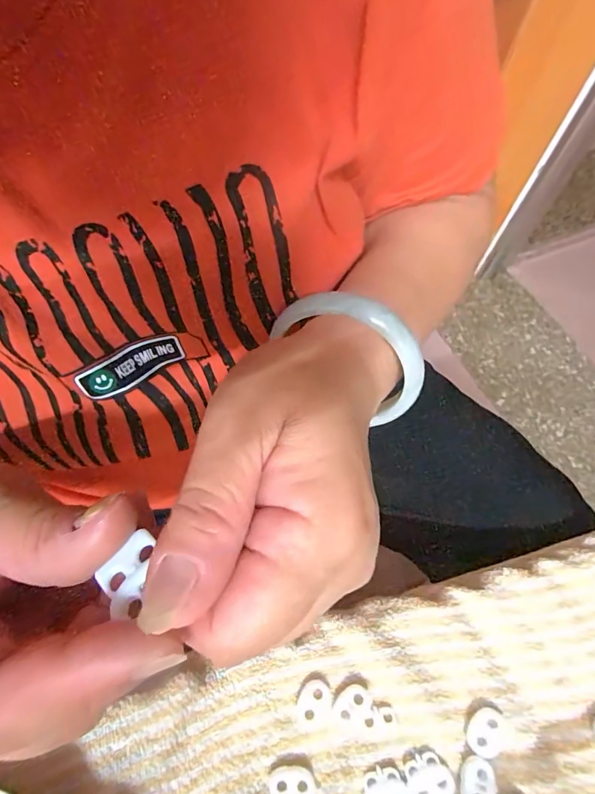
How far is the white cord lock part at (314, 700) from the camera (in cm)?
22.4
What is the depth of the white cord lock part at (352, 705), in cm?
22.2
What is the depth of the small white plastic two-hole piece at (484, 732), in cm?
21.3
